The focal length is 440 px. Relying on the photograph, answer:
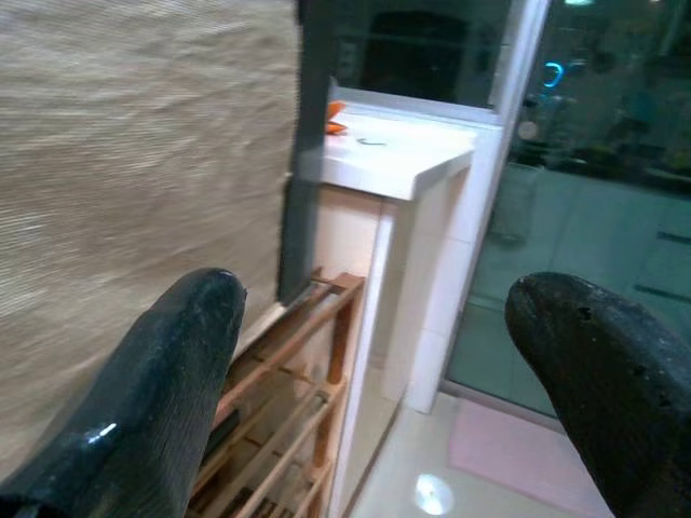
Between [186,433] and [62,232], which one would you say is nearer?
[186,433]

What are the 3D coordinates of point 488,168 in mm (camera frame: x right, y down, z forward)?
(340, -198, 1028)

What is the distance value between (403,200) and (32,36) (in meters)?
0.488

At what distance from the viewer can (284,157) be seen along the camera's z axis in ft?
1.267

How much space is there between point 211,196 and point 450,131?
84.6 cm

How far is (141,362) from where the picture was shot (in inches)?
2.46

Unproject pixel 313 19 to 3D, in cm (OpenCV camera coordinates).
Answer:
(-2.7, -20.3, 38.1)

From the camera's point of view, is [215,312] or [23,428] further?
[23,428]

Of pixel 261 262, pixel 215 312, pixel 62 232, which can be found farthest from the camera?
pixel 261 262

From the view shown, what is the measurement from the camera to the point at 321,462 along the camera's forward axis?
0.782 m

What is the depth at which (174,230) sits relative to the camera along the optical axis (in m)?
0.276

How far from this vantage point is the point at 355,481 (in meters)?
0.935

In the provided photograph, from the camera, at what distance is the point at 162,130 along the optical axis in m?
0.247

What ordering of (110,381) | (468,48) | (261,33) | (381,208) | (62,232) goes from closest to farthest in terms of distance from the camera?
1. (110,381)
2. (62,232)
3. (261,33)
4. (381,208)
5. (468,48)

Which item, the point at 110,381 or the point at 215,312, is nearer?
the point at 110,381

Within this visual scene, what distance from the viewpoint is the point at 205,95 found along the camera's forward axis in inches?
10.67

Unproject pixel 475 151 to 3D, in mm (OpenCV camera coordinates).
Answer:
(307, -237, 1021)

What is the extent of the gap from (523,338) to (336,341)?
609 mm

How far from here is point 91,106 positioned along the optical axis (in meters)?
0.207

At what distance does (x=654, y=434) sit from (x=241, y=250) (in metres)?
0.323

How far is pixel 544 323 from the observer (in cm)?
8.7

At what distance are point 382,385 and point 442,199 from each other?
16.06 inches

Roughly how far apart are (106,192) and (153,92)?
6.0 centimetres
